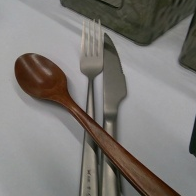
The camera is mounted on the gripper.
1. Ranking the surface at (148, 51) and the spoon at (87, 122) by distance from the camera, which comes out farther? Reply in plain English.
Between the spoon at (87, 122) and the surface at (148, 51), the one that lies farther from the camera is the surface at (148, 51).
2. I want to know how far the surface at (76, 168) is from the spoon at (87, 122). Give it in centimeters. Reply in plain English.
Going straight from the surface at (76, 168) to the spoon at (87, 122) covers 3.4 cm.
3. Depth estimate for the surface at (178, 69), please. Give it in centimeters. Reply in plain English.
The estimated depth of the surface at (178, 69) from the camera is 21.7 cm.
